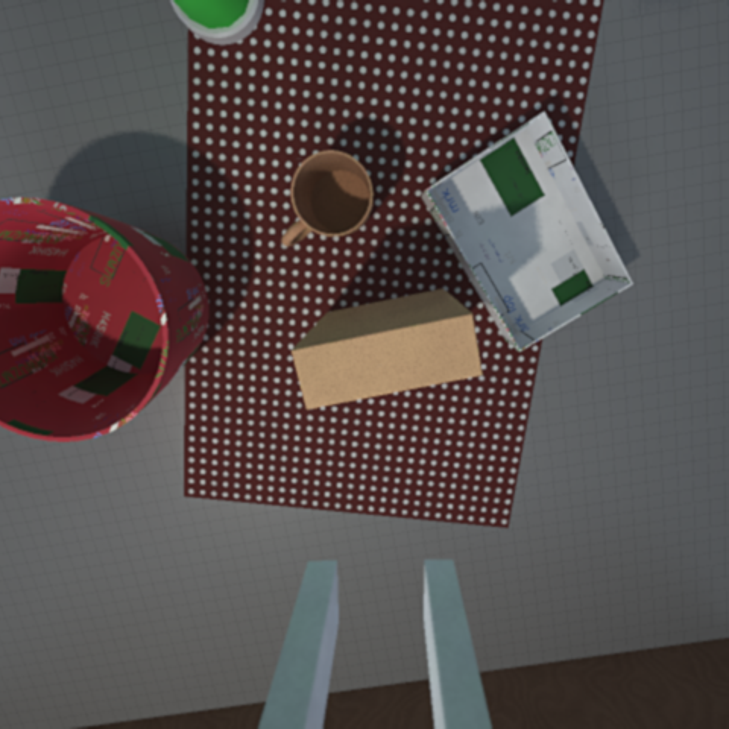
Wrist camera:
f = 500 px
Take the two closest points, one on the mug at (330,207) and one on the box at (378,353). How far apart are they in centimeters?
7.7
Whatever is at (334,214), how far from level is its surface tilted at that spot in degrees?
0
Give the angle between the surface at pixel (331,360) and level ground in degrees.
0
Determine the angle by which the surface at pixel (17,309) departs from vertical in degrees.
8
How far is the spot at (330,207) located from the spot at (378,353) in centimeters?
24.2
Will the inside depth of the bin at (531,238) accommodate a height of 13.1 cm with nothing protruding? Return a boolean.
False
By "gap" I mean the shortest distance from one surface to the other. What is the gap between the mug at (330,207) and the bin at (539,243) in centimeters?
5.1
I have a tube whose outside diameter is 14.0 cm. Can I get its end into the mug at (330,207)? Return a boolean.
False
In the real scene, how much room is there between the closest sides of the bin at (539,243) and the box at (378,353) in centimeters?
3.1
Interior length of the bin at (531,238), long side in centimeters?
18.7
